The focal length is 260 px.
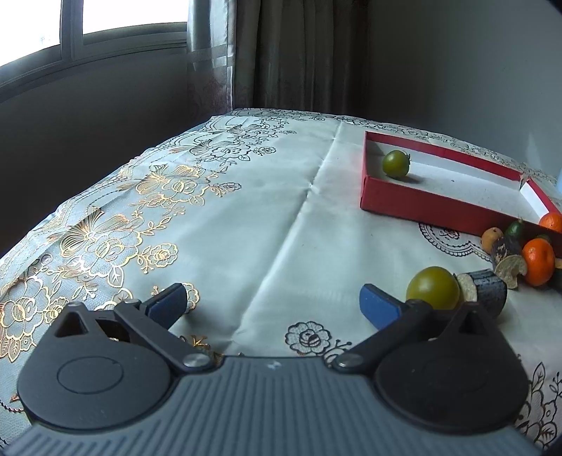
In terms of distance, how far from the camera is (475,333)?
0.220 feet

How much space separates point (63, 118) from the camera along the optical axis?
19.20 inches

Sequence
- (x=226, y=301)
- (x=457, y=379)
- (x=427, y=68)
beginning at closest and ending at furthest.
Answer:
1. (x=457, y=379)
2. (x=226, y=301)
3. (x=427, y=68)

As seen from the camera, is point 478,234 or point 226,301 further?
point 478,234

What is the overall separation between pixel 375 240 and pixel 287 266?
80 millimetres

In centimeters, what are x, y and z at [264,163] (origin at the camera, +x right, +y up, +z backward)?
(-1.2, 7.6, -33.2)

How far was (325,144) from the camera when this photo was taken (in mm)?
401

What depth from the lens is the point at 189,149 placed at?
0.378 m

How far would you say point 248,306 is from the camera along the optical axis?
0.151m

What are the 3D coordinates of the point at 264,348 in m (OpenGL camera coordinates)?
(-0.005, -0.066, -0.126)

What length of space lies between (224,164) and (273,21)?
1.824 feet

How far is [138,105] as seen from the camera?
632 millimetres

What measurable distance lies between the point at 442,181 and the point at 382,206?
0.154 meters

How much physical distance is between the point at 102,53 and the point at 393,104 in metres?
1.227

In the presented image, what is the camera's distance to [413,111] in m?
1.038

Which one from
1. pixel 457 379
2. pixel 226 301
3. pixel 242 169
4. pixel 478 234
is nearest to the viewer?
pixel 457 379

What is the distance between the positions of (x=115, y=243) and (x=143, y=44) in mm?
689

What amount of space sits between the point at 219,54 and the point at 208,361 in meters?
0.751

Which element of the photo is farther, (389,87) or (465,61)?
(389,87)

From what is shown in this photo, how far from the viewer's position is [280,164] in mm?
329

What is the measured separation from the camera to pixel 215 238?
0.673 feet

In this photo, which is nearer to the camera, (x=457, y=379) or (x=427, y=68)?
(x=457, y=379)

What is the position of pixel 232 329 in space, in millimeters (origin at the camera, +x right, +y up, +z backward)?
(-23, -60, -136)
